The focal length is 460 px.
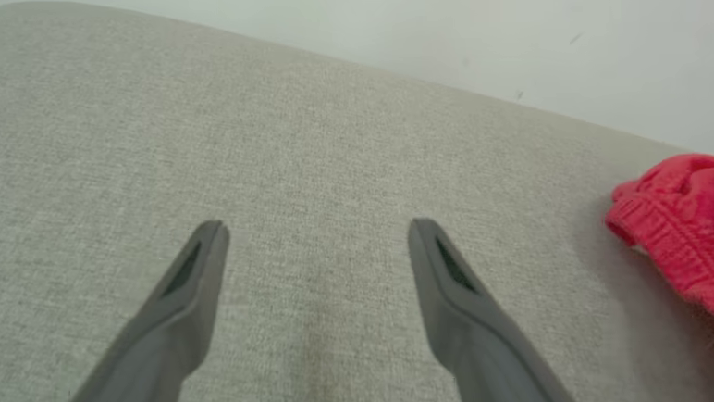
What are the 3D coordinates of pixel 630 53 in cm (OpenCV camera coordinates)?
(35.3, -19.2, 61.4)

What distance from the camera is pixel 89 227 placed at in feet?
0.513

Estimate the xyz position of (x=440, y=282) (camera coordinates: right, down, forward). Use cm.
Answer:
(1.5, 1.4, 8.5)

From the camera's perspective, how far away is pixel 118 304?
5.48 inches

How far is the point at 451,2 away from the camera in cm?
55.6

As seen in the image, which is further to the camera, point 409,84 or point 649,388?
point 409,84

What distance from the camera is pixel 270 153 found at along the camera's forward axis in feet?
0.702

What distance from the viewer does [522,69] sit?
62.4 centimetres

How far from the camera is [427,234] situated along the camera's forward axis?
0.098 metres

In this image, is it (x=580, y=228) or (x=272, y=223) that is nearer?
(x=272, y=223)

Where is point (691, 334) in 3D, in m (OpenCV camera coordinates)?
(0.133, 0.053, 0.198)

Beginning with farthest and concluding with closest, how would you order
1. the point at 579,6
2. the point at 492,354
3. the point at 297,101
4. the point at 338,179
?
the point at 579,6, the point at 297,101, the point at 338,179, the point at 492,354

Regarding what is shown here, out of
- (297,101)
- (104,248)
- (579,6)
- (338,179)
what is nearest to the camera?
(104,248)

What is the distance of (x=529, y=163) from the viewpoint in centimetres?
27.0

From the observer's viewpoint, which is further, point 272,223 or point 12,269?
point 272,223

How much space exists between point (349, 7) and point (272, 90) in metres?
0.342

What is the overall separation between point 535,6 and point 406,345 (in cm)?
53.8

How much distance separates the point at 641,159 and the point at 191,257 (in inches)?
13.10

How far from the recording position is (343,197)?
0.203 m

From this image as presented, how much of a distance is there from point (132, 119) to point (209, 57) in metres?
0.090

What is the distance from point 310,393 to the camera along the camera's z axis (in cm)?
13.7

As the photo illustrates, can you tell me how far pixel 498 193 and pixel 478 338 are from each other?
6.77 inches

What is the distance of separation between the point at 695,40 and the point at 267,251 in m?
0.673
